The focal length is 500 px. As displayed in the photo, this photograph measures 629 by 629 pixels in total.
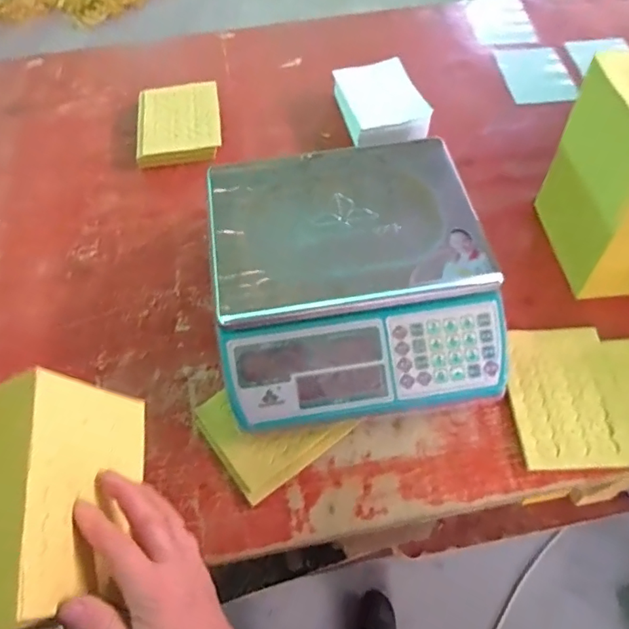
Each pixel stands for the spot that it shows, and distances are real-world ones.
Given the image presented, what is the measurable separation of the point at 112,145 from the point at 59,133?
106 millimetres

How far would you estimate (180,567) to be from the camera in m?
0.358

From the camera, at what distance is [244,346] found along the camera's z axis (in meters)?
0.507

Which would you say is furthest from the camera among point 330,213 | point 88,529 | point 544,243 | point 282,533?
point 544,243

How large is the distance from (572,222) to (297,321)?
0.359 meters

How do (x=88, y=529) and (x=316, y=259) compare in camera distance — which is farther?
(x=316, y=259)

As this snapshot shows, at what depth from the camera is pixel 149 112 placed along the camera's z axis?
0.774 metres

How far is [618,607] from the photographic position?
3.861 feet

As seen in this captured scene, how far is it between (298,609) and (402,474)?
0.894 m

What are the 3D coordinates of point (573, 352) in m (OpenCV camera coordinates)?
(0.295, 0.043, 0.567)

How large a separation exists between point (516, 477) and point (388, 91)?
571mm

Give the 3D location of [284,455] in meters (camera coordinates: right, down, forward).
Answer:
(-0.032, 0.148, 0.521)

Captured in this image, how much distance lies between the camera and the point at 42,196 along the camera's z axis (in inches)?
28.65

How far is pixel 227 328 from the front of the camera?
0.502m

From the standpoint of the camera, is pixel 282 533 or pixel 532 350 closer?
pixel 282 533

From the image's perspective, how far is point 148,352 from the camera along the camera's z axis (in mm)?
592

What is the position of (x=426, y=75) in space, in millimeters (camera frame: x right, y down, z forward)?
(192, -407, 849)

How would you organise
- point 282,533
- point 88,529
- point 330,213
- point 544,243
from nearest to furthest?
point 88,529 → point 282,533 → point 330,213 → point 544,243

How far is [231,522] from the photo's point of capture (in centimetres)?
49.4

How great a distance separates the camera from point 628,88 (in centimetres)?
49.3

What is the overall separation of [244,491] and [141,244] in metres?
0.364

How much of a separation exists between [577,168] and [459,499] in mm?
397
